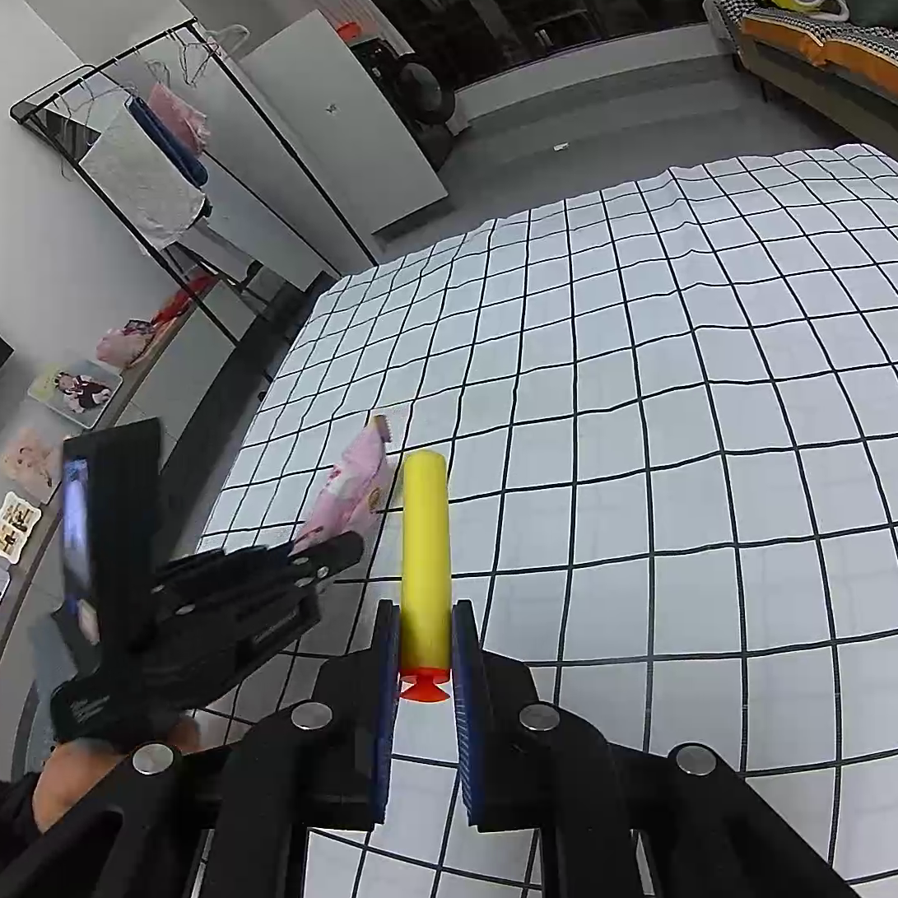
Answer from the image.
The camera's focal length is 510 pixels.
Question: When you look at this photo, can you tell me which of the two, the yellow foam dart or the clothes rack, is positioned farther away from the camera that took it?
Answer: the clothes rack

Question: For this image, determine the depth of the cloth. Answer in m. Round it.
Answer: 0.20 metres

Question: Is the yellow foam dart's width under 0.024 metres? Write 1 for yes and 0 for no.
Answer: 1

